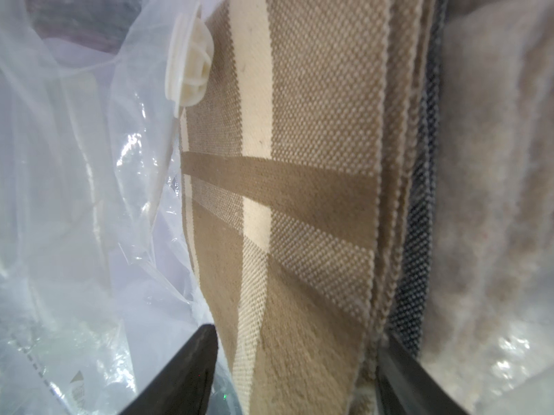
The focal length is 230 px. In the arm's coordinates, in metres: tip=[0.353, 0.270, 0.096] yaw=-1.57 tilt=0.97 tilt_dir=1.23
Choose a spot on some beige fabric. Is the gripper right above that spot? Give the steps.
Beige fabric: pixel (533, 70)
Spot straight below the gripper: (306, 327)
Error right in the picture ~ 0.052 m
Error up in the picture ~ 0.089 m
Picture right, in the arm's axes = (cos(yaw), sin(yaw)) = (cos(-1.57), sin(-1.57)) = (0.001, -1.000)
Picture up, in the arm's axes = (-sin(yaw), cos(yaw)) = (1.000, 0.001)
Move = error right * picture right + error up * picture up = 0.052 * (0.001, -1.000) + 0.089 * (1.000, 0.001) = (0.089, -0.052) m
Target = tip + move = (0.353, 0.270) + (0.089, -0.052) = (0.442, 0.218) m
Length of the move = sqrt(0.089**2 + (-0.052)**2) = 0.103 m
Lined up (within 0.02 m)? 0.103 >= 0.02, so no
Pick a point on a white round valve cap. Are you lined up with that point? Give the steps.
White round valve cap: pixel (192, 45)
Spot straight below the gripper: (306, 327)
Error right in the picture ~ -0.079 m
Error up in the picture ~ 0.124 m
Picture right, in the arm's axes = (cos(yaw), sin(yaw)) = (cos(-1.57), sin(-1.57)) = (0.001, -1.000)
Picture up, in the arm's axes = (-sin(yaw), cos(yaw)) = (1.000, 0.001)
Move = error right * picture right + error up * picture up = -0.079 * (0.001, -1.000) + 0.124 * (1.000, 0.001) = (0.124, 0.079) m
Target = tip + move = (0.353, 0.270) + (0.124, 0.079) = (0.477, 0.349) m
Length of the move = sqrt(0.124**2 + 0.079**2) = 0.147 m
Lined up (within 0.02 m)? 0.147 >= 0.02, so no
